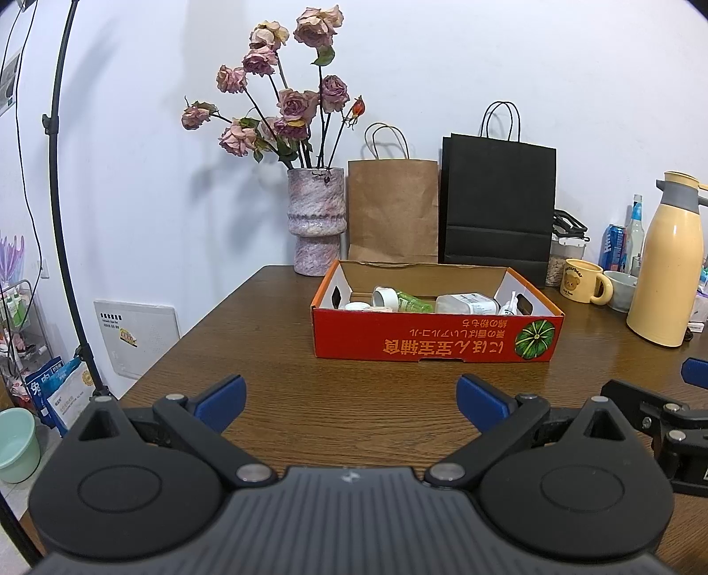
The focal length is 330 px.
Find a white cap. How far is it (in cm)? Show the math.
Location: (384, 296)
Edges: (372, 294), (398, 301)
Size in the image = √((398 - 372)² + (301 - 294)²) = 27 px
Physical size ≈ 4.4 cm
Distance from the camera = focal length × physical size / size in the image = 330 × 4.4 / 27 = 53.8 cm
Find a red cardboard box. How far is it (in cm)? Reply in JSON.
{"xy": [345, 334], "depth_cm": 39.7}
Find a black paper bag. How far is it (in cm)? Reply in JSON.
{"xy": [498, 204], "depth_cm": 63.7}
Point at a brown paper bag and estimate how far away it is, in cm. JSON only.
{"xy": [392, 194], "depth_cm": 70.6}
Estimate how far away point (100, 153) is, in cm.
78.5
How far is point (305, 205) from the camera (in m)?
0.668
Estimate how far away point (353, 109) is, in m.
0.504
